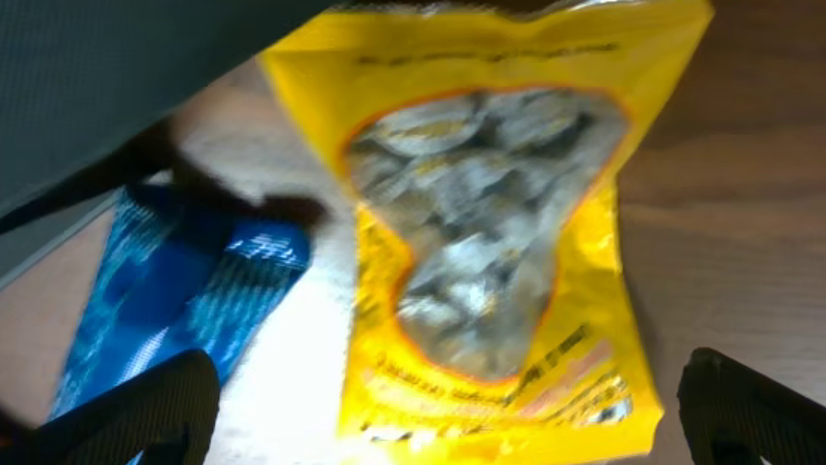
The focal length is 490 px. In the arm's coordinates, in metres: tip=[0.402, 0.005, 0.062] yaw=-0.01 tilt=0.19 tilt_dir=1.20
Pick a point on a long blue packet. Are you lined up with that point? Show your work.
Long blue packet: pixel (202, 265)
Where the gripper would land: (432, 296)
Error right in the image ≈ -0.066 m
Error up in the image ≈ 0.006 m
Image right, in the arm's axes = (cos(yaw), sin(yaw)) = (cos(-0.01), sin(-0.01)) = (1.000, -0.010)
Image up, in the arm's axes = (-sin(yaw), cos(yaw)) = (0.010, 1.000)
Move = error right * image right + error up * image up = -0.066 * (1.000, -0.010) + 0.006 * (0.010, 1.000) = (-0.066, 0.007) m
New position = tip + move = (0.402, 0.005) + (-0.066, 0.007) = (0.336, 0.012) m
Distance to move = sqrt((-0.066)^2 + 0.007^2) = 0.066 m
Lined up (within 0.02 m)? 0.066 >= 0.02, so no
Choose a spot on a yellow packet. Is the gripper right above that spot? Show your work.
Yellow packet: pixel (474, 112)
Where the gripper would land: (432, 296)
Error right in the image ≈ 0.009 m
Error up in the image ≈ 0.050 m
Image right, in the arm's axes = (cos(yaw), sin(yaw)) = (cos(-0.01), sin(-0.01)) = (1.000, -0.010)
Image up, in the arm's axes = (-sin(yaw), cos(yaw)) = (0.010, 1.000)
Move = error right * image right + error up * image up = 0.009 * (1.000, -0.010) + 0.050 * (0.010, 1.000) = (0.009, 0.050) m
New position = tip + move = (0.402, 0.005) + (0.009, 0.050) = (0.411, 0.055) m
Distance to move = sqrt(0.009^2 + 0.050^2) = 0.051 m
Lined up (within 0.02 m)? 0.051 >= 0.02, so no
